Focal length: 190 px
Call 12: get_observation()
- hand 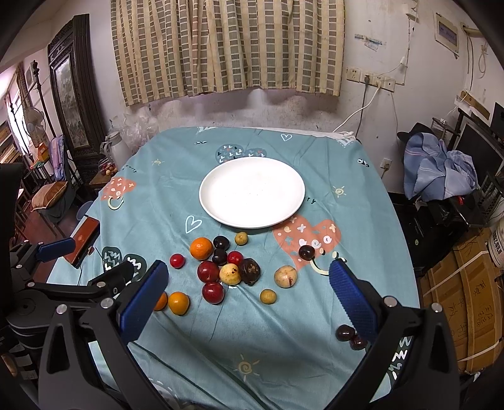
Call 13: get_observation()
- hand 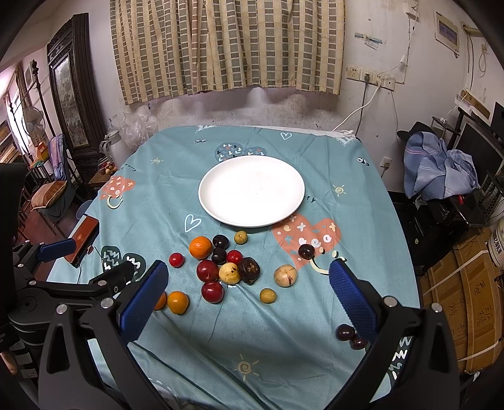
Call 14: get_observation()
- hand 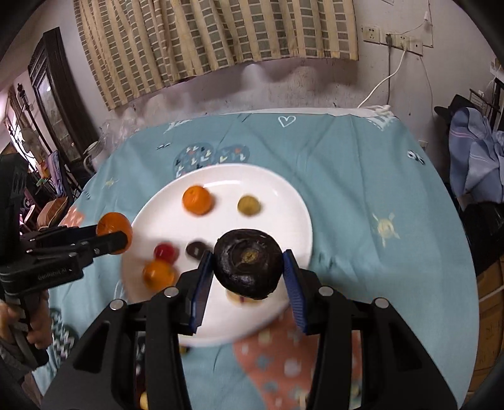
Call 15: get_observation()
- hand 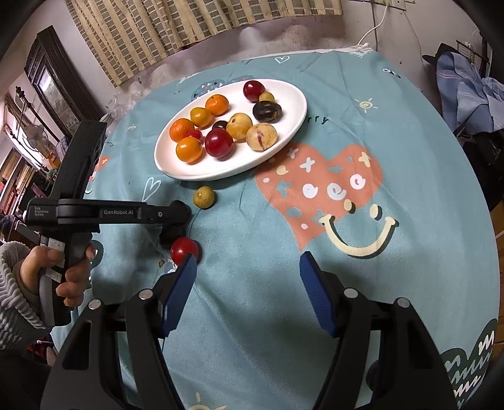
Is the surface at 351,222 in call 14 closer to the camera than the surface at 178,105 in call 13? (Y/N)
Y
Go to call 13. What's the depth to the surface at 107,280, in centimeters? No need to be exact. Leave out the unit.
10
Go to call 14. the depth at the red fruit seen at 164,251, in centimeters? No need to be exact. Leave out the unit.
23
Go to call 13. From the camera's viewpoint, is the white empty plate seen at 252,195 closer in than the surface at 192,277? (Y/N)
N
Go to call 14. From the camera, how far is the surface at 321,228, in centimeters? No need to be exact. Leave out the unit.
22
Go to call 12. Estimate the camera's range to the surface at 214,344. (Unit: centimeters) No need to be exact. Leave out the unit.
25
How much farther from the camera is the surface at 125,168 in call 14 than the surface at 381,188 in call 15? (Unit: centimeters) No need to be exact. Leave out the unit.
28
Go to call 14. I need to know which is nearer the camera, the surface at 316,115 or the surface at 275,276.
surface at 275,276
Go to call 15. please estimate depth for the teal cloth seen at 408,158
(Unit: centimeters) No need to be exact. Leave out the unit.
17
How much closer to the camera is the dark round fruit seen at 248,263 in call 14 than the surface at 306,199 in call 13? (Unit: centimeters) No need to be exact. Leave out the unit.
35
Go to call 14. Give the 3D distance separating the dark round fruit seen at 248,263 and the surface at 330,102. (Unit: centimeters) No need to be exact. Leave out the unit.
98
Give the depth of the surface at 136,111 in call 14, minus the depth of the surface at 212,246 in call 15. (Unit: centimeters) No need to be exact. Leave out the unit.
82
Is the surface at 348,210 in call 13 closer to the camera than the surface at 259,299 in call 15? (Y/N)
N
